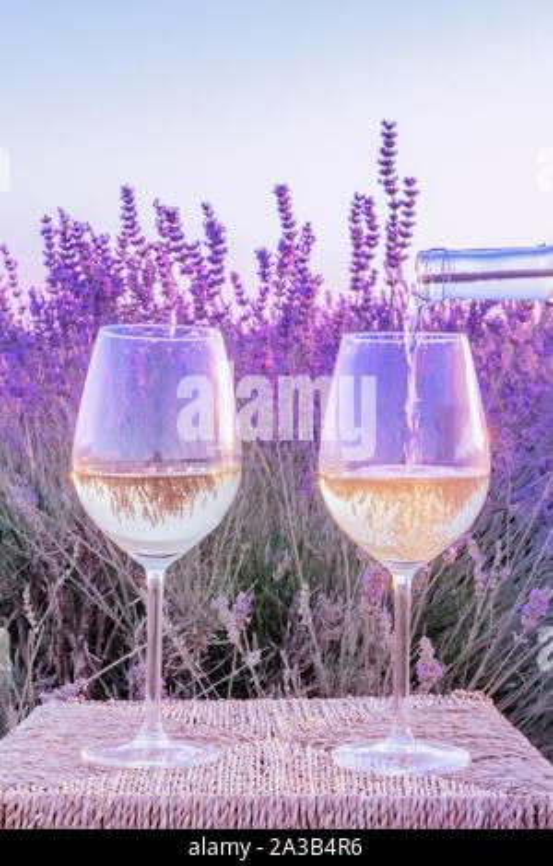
Operator: Estimate the true distance between the wine glass at column 404, row 489 and the lavender flower at column 426, row 666. [m] Use a full sentence.
Robot: Measured in 3D, the distance from the wine glass at column 404, row 489 to the lavender flower at column 426, row 666 is 0.262 meters.
Operator: Give me a length estimate for the lavender flower at column 426, row 666. [m] Use a full sentence.
Robot: The estimated length of the lavender flower at column 426, row 666 is 0.031 meters.
Operator: Between the wine glass at column 404, row 489 and the glass stem at column 402, row 656, who has larger size in reality? Use a full sentence.
Robot: Measured along its longest side, the larger of the wine glass at column 404, row 489 and the glass stem at column 402, row 656 is the wine glass.
Operator: How wide does the hand have to open to take the lavender flower at column 426, row 666? [m] Use a full sentence.
Robot: A grasp on the lavender flower at column 426, row 666 requires a jaw opening of about 0.016 meters.
Operator: Looking at the picture, what's the actual width of the wine glass at column 404, row 489? [m] Use a full sentence.
Robot: The wine glass at column 404, row 489 is approximately 0.082 meters in width.
